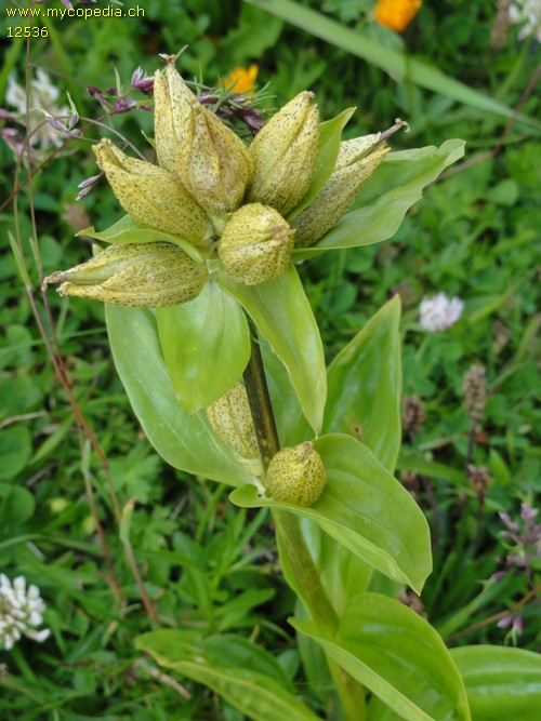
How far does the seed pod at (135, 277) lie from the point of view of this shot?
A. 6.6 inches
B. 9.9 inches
B. 9.9 inches
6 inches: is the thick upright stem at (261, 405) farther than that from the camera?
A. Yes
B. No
A. Yes
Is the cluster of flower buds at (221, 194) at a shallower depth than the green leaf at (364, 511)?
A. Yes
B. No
A. Yes
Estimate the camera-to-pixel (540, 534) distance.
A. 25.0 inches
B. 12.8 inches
B. 12.8 inches
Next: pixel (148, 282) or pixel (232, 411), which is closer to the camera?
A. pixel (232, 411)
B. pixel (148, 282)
B. pixel (148, 282)
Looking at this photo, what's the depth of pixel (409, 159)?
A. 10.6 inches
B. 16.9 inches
A. 10.6 inches
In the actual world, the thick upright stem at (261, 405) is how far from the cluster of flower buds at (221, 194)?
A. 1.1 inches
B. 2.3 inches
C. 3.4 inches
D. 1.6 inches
B. 2.3 inches
